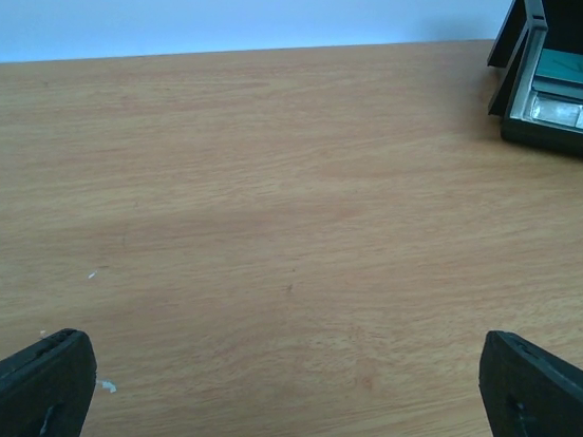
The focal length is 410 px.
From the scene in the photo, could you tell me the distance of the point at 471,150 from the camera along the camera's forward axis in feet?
0.991

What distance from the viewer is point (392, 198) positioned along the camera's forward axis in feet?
0.859

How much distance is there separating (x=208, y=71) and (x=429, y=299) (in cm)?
27.2

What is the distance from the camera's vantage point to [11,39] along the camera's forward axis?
0.369 metres

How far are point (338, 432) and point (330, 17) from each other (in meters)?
0.388

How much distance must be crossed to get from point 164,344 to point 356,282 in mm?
99

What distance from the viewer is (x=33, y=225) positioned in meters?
0.230

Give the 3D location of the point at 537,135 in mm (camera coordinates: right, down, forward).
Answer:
(168, -57, 283)

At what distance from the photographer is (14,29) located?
36.5 cm

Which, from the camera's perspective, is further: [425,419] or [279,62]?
[279,62]

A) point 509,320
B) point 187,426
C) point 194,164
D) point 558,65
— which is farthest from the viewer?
point 558,65

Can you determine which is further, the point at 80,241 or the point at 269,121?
the point at 269,121

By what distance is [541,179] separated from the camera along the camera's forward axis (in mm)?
283

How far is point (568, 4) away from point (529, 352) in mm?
400

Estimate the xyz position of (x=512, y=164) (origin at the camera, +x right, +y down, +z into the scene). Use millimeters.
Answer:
(157, -39, 294)

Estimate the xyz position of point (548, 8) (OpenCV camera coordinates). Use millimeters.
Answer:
(229, -187, 365)

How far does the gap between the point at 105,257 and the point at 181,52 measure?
26.9 centimetres

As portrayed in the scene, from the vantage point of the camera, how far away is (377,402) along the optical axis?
0.174 metres

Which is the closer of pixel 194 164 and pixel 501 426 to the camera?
pixel 501 426

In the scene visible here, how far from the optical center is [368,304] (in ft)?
0.680

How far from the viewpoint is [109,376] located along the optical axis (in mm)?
175

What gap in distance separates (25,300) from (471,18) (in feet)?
1.620

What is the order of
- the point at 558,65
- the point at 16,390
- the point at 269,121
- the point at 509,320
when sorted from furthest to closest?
the point at 558,65 → the point at 269,121 → the point at 509,320 → the point at 16,390
